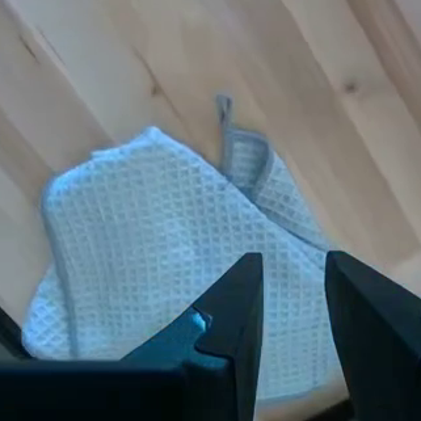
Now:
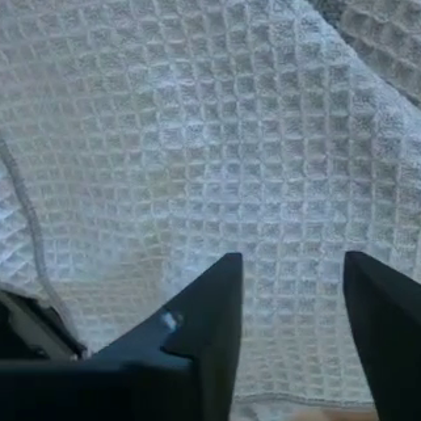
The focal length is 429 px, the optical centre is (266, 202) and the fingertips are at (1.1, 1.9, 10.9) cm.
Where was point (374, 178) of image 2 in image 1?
[277, 269]
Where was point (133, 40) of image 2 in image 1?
[158, 211]
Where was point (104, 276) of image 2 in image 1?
[122, 341]
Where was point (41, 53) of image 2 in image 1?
[108, 219]
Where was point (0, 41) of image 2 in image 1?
[84, 214]
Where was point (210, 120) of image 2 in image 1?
[194, 246]
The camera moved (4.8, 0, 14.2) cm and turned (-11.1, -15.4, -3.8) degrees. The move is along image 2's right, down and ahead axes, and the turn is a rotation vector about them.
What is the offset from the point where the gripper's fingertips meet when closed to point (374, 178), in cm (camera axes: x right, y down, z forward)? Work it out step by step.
In image 1: (277, 269)
Lens distortion: small
Corrected for the turn = (277, 269) rotated by (11.1, 15.4, 3.8) degrees = (394, 191)
Shift in x = 394 - 374 = 20 px
Pixels from centre = 394 - 266 = 128 px
Depth = (focal length * move right - pixels from centre * move ahead) / shift = (429 * 4.8 - 128 * 14.2) / 20 = (2059.2 - 1817.6) / 20 = 241.6 / 20 = 12.1 cm
Right of the camera = (x - centre x) * depth / focal length = (374 - 266) * 12.1 / 429 = 3.0 cm
Down from the camera = (y - centre y) * depth / focal length = (178 - 202) * 12.1 / 429 = -0.7 cm
Offset = (right, down, depth) - fingertips = (3.0, -0.7, 12.1) - (1.1, 1.9, 10.9) = (1.9, -2.6, 1.2) cm
Is that point where the fingertips would close? no
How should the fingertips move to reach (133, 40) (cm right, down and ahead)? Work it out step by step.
In image 1: (158, 211)
Lens distortion: small
Corrected for the turn = (158, 211) rotated by (11.1, 15.4, 3.8) degrees = (277, 124)
Shift in x = 277 - 133 = 144 px
Pixels from centre = 277 - 266 = 11 px
Depth = (focal length * move right - pixels from centre * move ahead) / shift = (429 * 4.8 - 11 * 14.2) / 144 = (2059.2 - 156.2) / 144 = 1903 / 144 = 13.2 cm
Right of the camera = (x - centre x) * depth / focal length = (133 - 266) * 13.2 / 429 = -4.1 cm
Down from the camera = (y - centre y) * depth / focal length = (40 - 202) * 13.2 / 429 = -5.0 cm
Offset = (right, down, depth) - fingertips = (-4.1, -5.0, 13.2) - (1.1, 1.9, 10.9) = (-5.2, -6.9, 2.3) cm
Is that point where the fingertips would close? no
